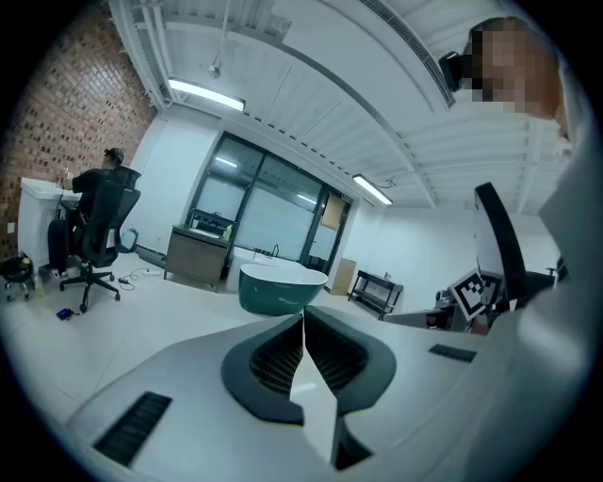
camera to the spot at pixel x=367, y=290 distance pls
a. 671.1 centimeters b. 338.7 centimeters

b. 338.7 centimeters

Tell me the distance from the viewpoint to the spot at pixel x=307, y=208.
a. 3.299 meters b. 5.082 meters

a. 3.299 meters

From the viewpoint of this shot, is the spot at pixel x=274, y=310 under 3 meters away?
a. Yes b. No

a. Yes

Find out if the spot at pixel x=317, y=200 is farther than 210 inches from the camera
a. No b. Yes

a. No

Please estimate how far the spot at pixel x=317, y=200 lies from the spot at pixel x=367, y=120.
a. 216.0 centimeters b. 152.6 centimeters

a. 216.0 centimeters

